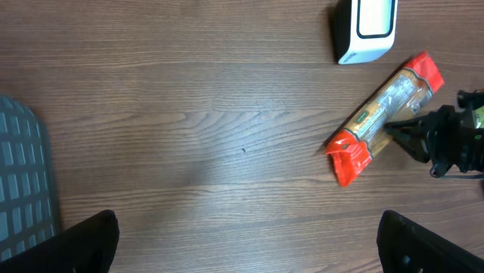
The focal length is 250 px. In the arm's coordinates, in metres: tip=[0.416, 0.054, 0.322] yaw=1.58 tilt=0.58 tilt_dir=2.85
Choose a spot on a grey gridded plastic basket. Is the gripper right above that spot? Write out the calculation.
Grey gridded plastic basket: pixel (29, 212)
Where the gripper would land: (204, 175)
Error right in the picture ≈ -0.206 m
Error up in the picture ≈ -0.037 m
Picture right, in the arm's axes = (cos(yaw), sin(yaw)) = (cos(1.58), sin(1.58)) = (-0.009, 1.000)
Picture up, in the arm's axes = (-sin(yaw), cos(yaw)) = (-1.000, -0.009)
Move = error right × picture right + error up × picture up = -0.206 × (-0.009, 1.000) + (-0.037) × (-1.000, -0.009) = (0.039, -0.206) m
Goal = tip + move = (0.416, 0.054) + (0.039, -0.206) = (0.455, -0.152) m
Length of the move = √(0.039² + (-0.206)²) = 0.210 m
Lined up (within 0.02 m)? 0.210 ≥ 0.02, so no
